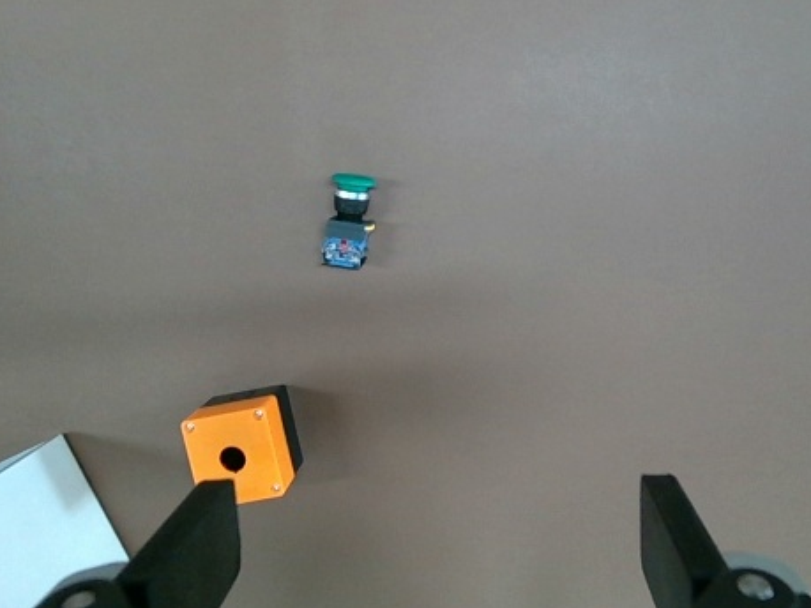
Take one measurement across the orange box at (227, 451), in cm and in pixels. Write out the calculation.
True span ~ 8.8 cm
Opposite edges: (189, 460), (296, 436)
Span in pixels = sqrt((296 - 189)**2 + (460 - 436)**2) = 110 px
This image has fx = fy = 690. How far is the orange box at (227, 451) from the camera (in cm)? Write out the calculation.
Depth = focal length * true span / span in pixels = 690 * 8.8 / 110 = 55.2 cm
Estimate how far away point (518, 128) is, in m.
0.59
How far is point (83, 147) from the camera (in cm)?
59.6
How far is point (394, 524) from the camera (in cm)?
63.3
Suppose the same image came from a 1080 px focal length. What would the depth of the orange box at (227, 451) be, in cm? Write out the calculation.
Depth = focal length * true span / span in pixels = 1080 * 8.8 / 110 = 86.4 cm
